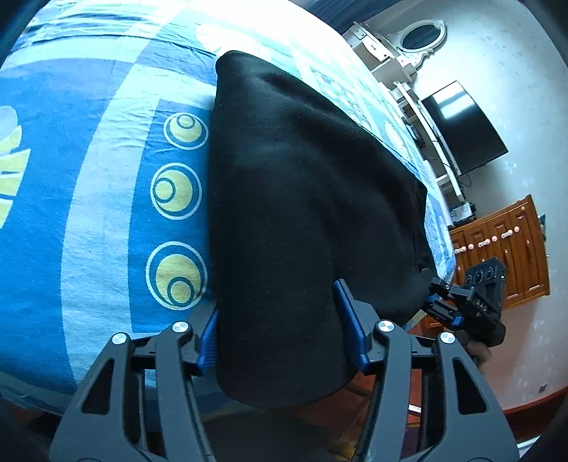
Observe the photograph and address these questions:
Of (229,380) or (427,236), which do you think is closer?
(229,380)

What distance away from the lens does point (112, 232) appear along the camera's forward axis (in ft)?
0.289

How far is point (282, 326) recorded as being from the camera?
3.37 inches

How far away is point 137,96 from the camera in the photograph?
11.4 centimetres

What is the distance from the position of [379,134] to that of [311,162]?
0.380 meters

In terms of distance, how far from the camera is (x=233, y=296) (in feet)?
0.292

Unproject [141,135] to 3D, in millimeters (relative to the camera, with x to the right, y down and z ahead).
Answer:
(-94, -62, 111)

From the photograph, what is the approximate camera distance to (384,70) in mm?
1627

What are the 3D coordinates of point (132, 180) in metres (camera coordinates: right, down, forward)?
(-0.088, -0.028, 0.102)

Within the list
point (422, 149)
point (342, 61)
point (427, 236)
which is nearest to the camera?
point (427, 236)

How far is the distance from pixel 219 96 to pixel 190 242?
104mm

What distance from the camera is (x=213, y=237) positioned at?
103 mm

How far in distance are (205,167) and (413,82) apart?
2721mm

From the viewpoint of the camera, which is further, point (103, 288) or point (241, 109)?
point (241, 109)

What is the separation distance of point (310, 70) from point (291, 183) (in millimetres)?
348

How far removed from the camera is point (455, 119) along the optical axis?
1267 mm

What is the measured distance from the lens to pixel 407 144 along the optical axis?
0.589 meters
